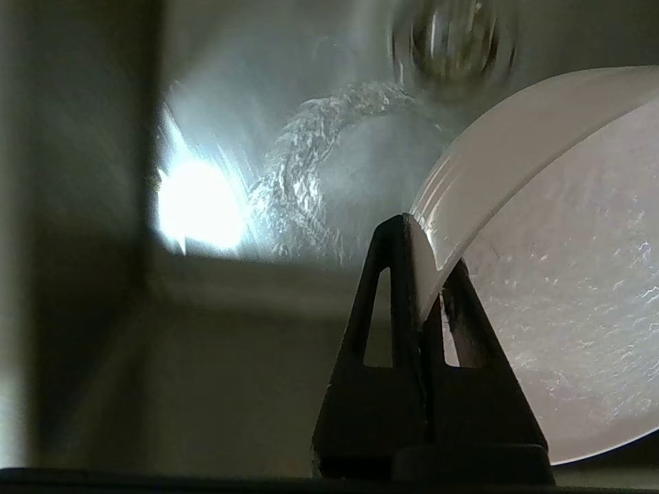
- Is the spot at pixel 65,447 more remote from the camera than the spot at pixel 262,168?
= No.
- Compute the depth of the spot at pixel 307,195 in camera coordinates. (in centimeters) Digits only.
= 42.2
- I want the one farther from the camera, the spot at pixel 222,235 or the spot at pixel 159,62.
= spot at pixel 222,235
- quick q: the spot at pixel 245,70 under 50 cm from the cam?
= Yes.
- Tell me the distance from the viewpoint to the spot at pixel 237,294. (in centimeters) Digits only.
= 44.0
